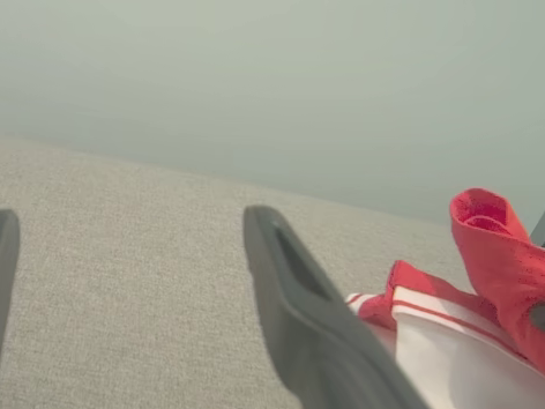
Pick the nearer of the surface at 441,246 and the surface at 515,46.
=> surface at 441,246
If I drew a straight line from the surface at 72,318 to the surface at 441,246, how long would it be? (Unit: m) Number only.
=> 0.325
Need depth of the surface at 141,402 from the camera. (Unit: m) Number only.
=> 0.259
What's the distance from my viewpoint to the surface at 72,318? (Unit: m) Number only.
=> 0.288
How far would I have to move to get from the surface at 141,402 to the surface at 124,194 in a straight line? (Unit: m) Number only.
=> 0.200
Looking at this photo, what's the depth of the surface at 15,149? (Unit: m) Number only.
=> 0.443
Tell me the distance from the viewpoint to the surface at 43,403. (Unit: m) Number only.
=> 0.239
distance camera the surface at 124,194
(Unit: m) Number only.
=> 0.424
